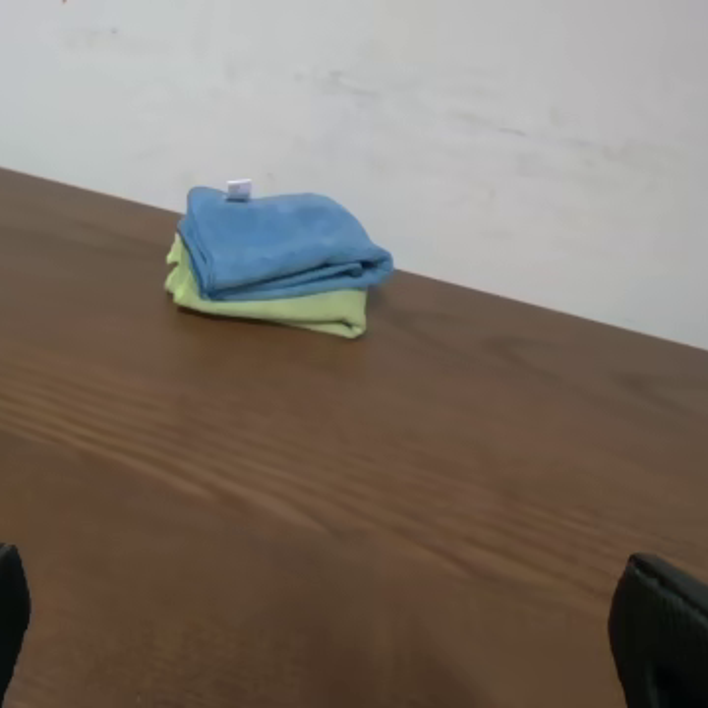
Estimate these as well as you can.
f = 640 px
- the lime-green cloth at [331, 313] axial distance ahead of gripper: 37.4 centimeters.
- the lime-green cloth offset from gripper (L/R): Right by 1.2 centimeters.
